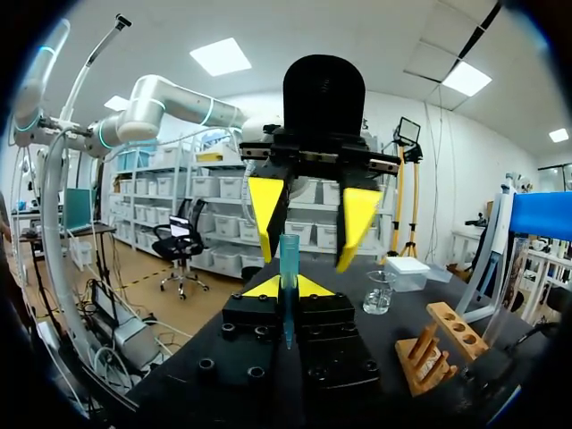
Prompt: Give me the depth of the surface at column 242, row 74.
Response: 2.02 metres.

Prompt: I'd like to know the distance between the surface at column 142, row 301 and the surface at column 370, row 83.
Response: 3.60 metres.

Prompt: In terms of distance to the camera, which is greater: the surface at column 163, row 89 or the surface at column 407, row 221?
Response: The surface at column 407, row 221.

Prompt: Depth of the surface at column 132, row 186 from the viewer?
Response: 2.32 metres.

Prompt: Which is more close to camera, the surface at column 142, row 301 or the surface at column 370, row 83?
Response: The surface at column 142, row 301.

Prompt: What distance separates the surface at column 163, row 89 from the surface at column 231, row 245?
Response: 2.13 metres.

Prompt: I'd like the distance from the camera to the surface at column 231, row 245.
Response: 2.29 metres.

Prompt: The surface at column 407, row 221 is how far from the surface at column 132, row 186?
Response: 4.14 metres.

